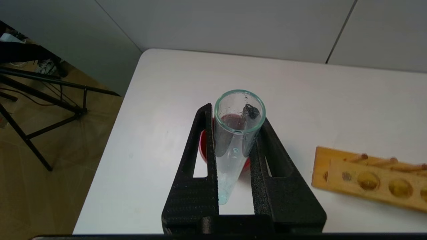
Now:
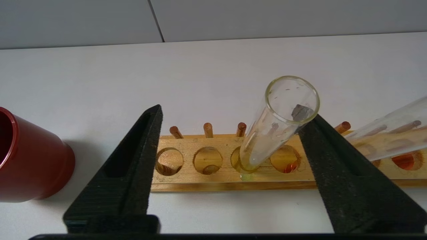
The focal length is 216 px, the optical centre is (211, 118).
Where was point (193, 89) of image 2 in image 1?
[352, 112]
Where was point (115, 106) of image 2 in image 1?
[283, 113]
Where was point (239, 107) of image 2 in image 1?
[394, 136]
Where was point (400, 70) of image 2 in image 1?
out of view
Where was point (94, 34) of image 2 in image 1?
[271, 51]
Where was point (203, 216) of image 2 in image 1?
[354, 215]
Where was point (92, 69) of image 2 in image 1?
[263, 78]
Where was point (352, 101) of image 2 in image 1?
out of view
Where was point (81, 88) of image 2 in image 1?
[255, 93]
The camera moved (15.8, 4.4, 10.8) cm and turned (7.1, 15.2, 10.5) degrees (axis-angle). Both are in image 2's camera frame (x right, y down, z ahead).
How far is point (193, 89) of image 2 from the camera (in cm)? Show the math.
In image 1: (352, 112)
Lens distortion: small
Corrected for the turn = (352, 112) rotated by (-7.1, -15.2, -10.5) degrees = (280, 120)
Shift in x = 280 - 193 = 87 px
Pixels from centre = 280 - 211 = 69 px
Depth = (focal length * move right - pixels from centre * move ahead) / shift = (216 * 15.8 - 69 * 10.8) / 87 = (3412.8 - 745.2) / 87 = 2667.6 / 87 = 30.7 cm
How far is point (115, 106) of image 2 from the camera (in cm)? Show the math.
In image 1: (283, 113)
Lens distortion: small
Corrected for the turn = (283, 113) rotated by (-7.1, -15.2, -10.5) degrees = (224, 132)
Shift in x = 224 - 115 = 109 px
Pixels from centre = 224 - 211 = 13 px
Depth = (focal length * move right - pixels from centre * move ahead) / shift = (216 * 15.8 - 13 * 10.8) / 109 = (3412.8 - 140.4) / 109 = 3272.4 / 109 = 30.0 cm
